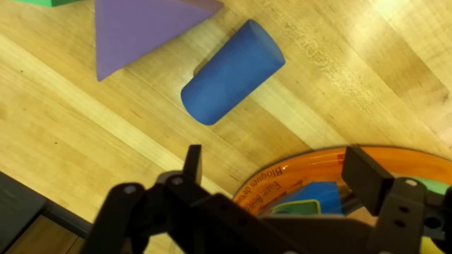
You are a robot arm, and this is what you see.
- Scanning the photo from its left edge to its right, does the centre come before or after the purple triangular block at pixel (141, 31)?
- After.
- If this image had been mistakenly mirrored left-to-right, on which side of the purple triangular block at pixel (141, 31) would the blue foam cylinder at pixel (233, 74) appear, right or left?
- Left.
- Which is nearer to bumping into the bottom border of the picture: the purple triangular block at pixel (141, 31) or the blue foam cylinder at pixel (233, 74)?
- The blue foam cylinder.
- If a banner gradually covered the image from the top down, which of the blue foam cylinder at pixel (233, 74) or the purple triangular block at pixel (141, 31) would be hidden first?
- The purple triangular block.
